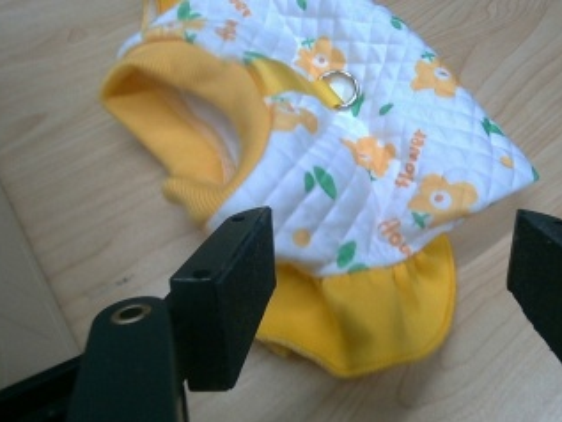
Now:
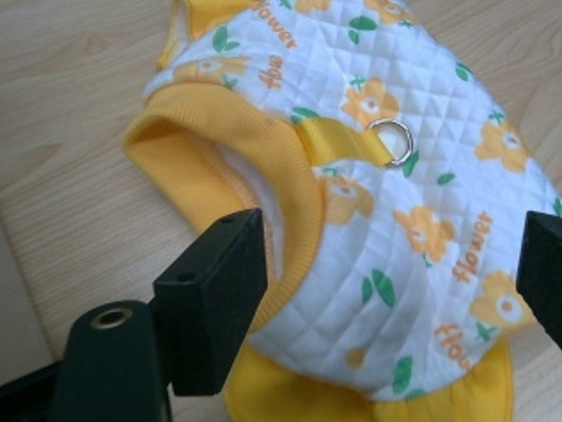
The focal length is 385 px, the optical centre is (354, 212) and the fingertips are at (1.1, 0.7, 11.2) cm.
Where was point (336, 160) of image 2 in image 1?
[283, 91]
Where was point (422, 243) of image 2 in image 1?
[368, 162]
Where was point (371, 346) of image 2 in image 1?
[316, 230]
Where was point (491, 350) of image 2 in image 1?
[432, 243]
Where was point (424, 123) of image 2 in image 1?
[367, 69]
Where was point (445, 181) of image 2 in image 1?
[386, 111]
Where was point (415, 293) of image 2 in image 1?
[357, 192]
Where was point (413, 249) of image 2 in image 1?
[358, 163]
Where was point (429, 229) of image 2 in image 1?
[375, 152]
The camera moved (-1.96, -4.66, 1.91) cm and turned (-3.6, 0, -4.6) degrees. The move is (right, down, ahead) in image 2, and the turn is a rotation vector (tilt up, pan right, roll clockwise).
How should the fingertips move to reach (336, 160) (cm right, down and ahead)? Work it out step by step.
Match in image 1: (283, 91)
Lens distortion: small
Corrected for the turn = (283, 91) rotated by (3.6, 0, 4.6) degrees = (293, 58)
Disparity in y = 58 - 160 = -102 px
Pixels from centre = 58 - 212 = -154 px
Depth = (focal length * move down - pixels from centre * move ahead) / disparity = (385 * (-4.66) - (-154) * 1.91) / (-102) = (-1794.1 - (-294.14)) / (-102) = -1499.96 / (-102) = 14.7 cm
Right of the camera = (x - centre x) * depth / focal length = (336 - 354) * 14.7 / 385 = -0.7 cm
Down from the camera = (y - centre y) * depth / focal length = (160 - 212) * 14.7 / 385 = -2.0 cm
From the fingertips = (right, down, depth) - fingertips = (-0.7, -2.0, 14.7) - (1.1, 0.7, 11.2) = (-1.8, -2.7, 3.5) cm
Between the fingers? no
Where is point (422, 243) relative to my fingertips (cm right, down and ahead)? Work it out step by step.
Match in image 1: (368, 162)
Lens distortion: small
Corrected for the turn = (368, 162) rotated by (3.6, 0, 4.6) degrees = (373, 138)
Disparity in y = 138 - 243 = -105 px
Pixels from centre = 138 - 212 = -74 px
Depth = (focal length * move down - pixels from centre * move ahead) / disparity = (385 * (-4.66) - (-74) * 1.91) / (-105) = (-1794.1 - (-141.34)) / (-105) = -1652.76 / (-105) = 15.7 cm
Right of the camera = (x - centre x) * depth / focal length = (422 - 354) * 15.7 / 385 = 2.8 cm
Down from the camera = (y - centre y) * depth / focal length = (243 - 212) * 15.7 / 385 = 1.3 cm
From the fingertips = (right, down, depth) - fingertips = (2.8, 1.3, 15.7) - (1.1, 0.7, 11.2) = (1.7, 0.6, 4.5) cm
Between the fingers? no
